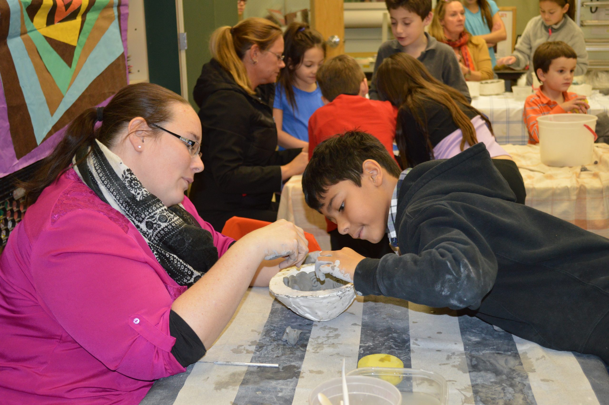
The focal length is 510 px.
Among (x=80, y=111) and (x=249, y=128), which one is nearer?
(x=80, y=111)

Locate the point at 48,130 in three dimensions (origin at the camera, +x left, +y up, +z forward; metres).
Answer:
(0.93, 0.26, 1.83)

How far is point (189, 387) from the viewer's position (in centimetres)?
97

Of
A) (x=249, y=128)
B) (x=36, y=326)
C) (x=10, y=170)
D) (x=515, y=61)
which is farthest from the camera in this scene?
(x=515, y=61)

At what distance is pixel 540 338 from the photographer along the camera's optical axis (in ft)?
3.49

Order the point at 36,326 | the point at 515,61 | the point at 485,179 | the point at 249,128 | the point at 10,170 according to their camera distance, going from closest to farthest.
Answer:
the point at 36,326 → the point at 485,179 → the point at 10,170 → the point at 249,128 → the point at 515,61

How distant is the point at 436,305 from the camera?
1040 millimetres

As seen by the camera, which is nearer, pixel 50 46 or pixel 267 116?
pixel 50 46

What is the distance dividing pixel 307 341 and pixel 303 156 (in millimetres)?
1692

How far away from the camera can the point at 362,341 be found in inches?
43.8

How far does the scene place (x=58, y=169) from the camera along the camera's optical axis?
47.5 inches

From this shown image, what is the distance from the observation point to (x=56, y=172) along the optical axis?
3.93 feet

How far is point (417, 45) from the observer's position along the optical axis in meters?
3.16

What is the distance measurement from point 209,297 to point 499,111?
2.83 metres

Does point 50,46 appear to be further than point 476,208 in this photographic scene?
Yes

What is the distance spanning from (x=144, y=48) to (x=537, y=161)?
251 centimetres

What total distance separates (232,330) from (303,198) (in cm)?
140

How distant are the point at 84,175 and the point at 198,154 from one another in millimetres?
305

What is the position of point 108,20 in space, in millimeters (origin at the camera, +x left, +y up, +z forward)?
(927, 864, 2395)

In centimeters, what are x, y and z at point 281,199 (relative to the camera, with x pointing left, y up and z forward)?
(12, 2, 263)

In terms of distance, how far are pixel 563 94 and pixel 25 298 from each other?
11.0 ft

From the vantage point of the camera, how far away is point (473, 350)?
3.46ft

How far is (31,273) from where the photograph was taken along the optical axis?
1013mm
